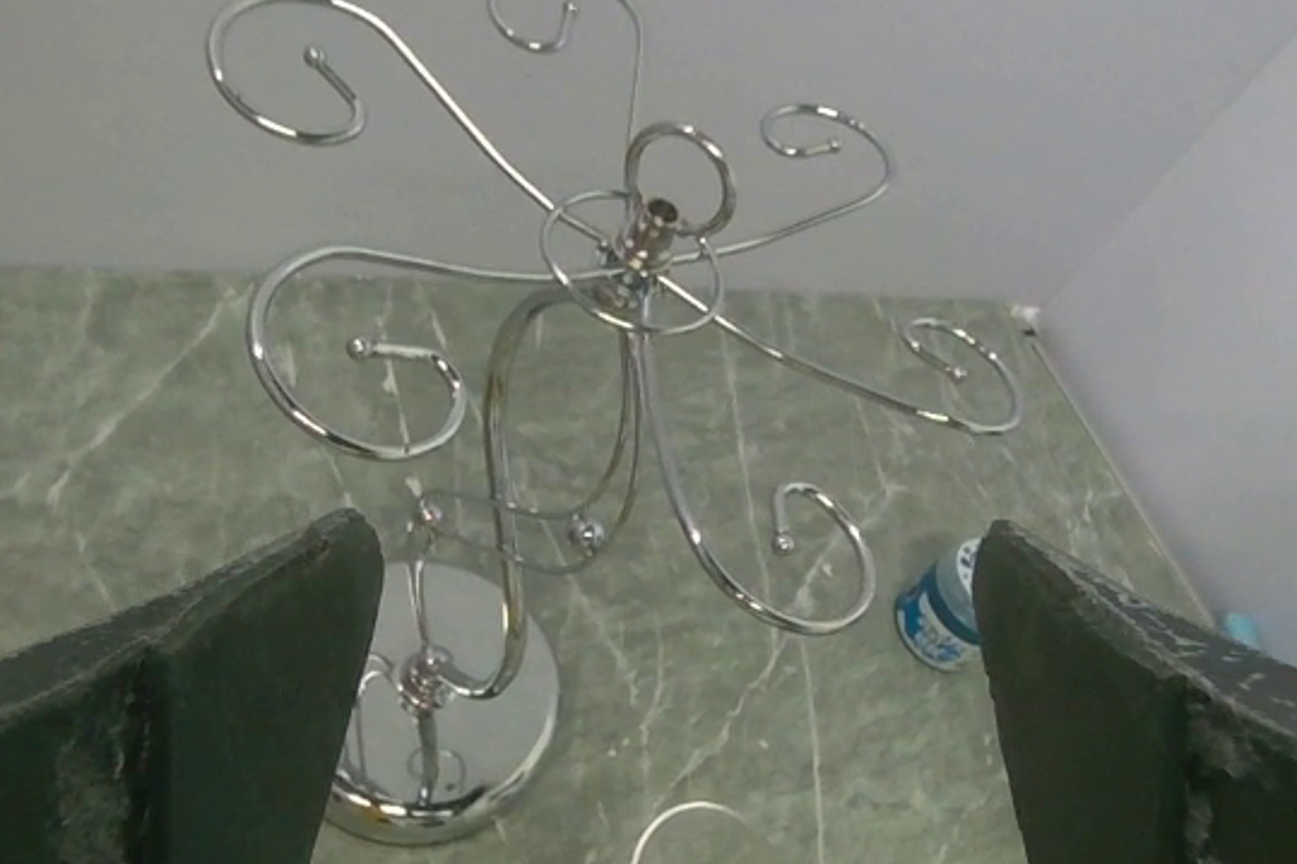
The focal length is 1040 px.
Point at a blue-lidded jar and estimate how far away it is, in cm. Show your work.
Position in the image: (942, 612)
Edge pixels: (935, 562), (938, 671)
Apparent size = √((938 - 935)² + (671 - 562)²) = 109 px
True size ≈ 7.4 cm
Depth = focal length × true size / apparent size = 1040 × 7.4 / 109 = 70.6 cm
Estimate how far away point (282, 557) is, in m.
0.12
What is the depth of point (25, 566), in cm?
48.9
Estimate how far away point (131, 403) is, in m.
0.56
